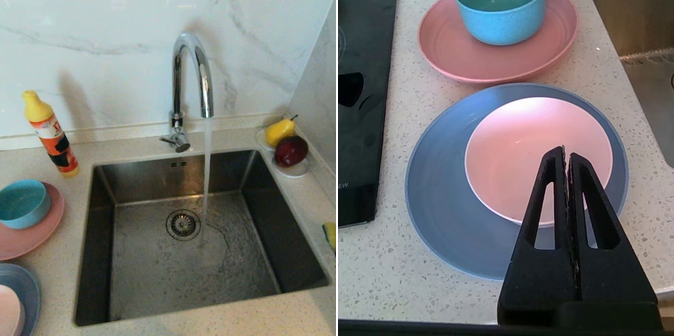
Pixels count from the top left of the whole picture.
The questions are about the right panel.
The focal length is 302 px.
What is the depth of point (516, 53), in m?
0.368
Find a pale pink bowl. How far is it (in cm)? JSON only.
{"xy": [523, 139], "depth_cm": 28.9}
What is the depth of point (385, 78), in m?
0.361
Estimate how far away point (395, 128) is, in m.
0.329
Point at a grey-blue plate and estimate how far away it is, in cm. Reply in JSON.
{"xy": [439, 204], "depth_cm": 27.0}
